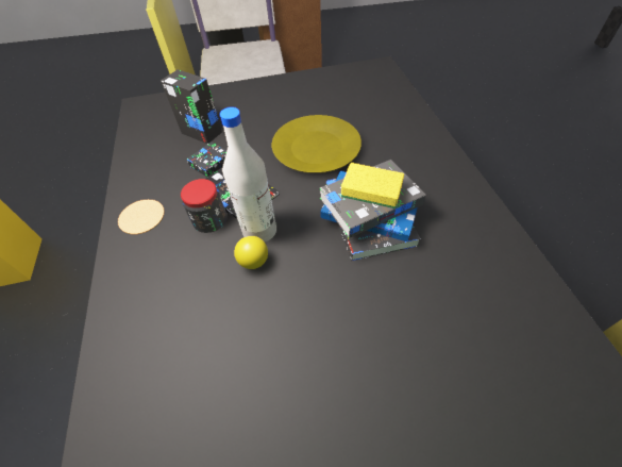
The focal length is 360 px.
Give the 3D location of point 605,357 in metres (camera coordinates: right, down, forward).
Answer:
(0.498, 0.210, 0.608)

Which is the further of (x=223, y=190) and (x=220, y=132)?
(x=220, y=132)

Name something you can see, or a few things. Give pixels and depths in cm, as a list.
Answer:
- bottle (247, 181): 63.9 cm
- box (207, 159): 92.2 cm
- ball (251, 252): 70.0 cm

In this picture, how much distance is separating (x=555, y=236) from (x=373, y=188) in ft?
4.75

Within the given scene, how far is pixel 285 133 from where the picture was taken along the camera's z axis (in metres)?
0.99

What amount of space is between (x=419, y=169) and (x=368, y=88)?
1.271 feet

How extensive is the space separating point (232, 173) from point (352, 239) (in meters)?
0.28

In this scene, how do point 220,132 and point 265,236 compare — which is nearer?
point 265,236

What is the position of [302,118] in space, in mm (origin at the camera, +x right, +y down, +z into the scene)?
(-24, -326, 1019)

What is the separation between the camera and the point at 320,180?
2.937 ft

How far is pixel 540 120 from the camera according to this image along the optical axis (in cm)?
224.8

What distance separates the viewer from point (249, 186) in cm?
65.1

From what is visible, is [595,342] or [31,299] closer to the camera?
[595,342]

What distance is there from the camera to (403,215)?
75.2 centimetres

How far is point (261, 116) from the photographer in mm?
1068

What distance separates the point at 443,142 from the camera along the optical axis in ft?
3.16

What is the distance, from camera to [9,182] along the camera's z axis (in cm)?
212.0

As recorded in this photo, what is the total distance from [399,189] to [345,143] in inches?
12.24
